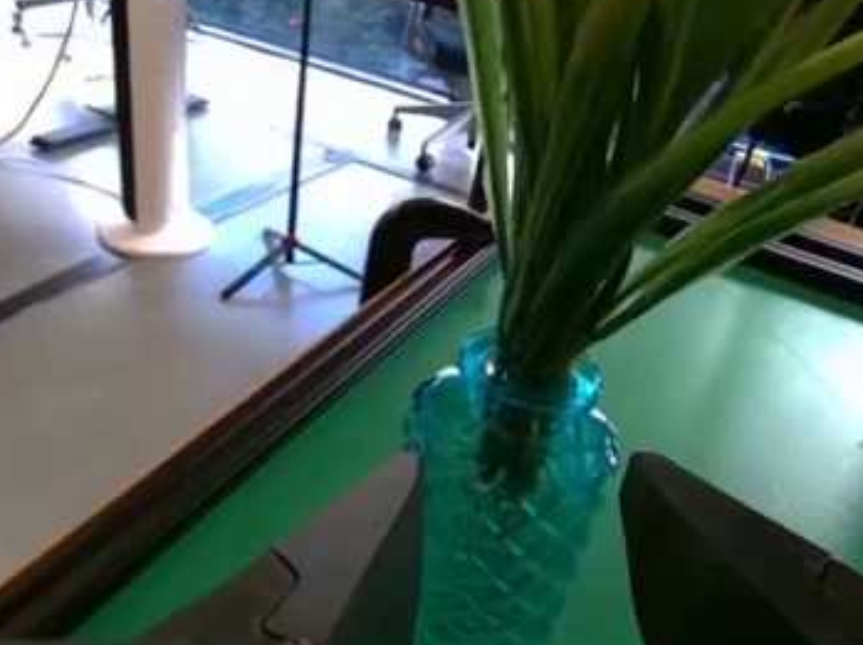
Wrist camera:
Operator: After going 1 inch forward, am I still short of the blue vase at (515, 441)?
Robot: yes
